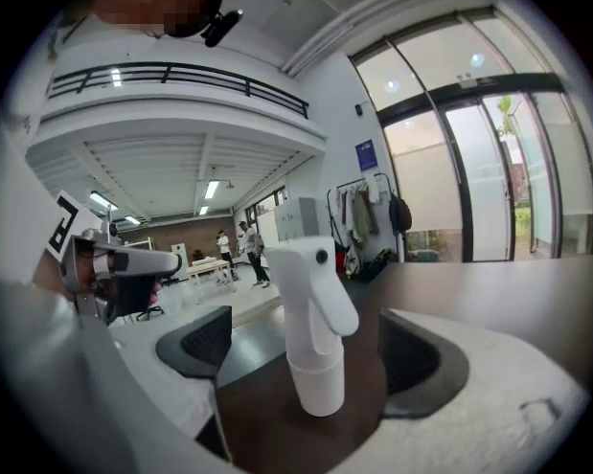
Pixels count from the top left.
depth of the spot at (425,169)
1.56 meters

Say the depth of the spot at (202,222).
5.17 meters

From where the camera sits, does the spot at (346,241) lie nearer than the spot at (278,363)? Return a boolean.
False

does the spot at (210,219) sit closer to the lens than the spot at (183,143) does
Return a boolean.
False

How far are the spot at (278,363) and the spot at (210,219) from each other?
6.25 meters

Please tell me the depth of the spot at (345,256) as seen from the camera.
2.10 meters

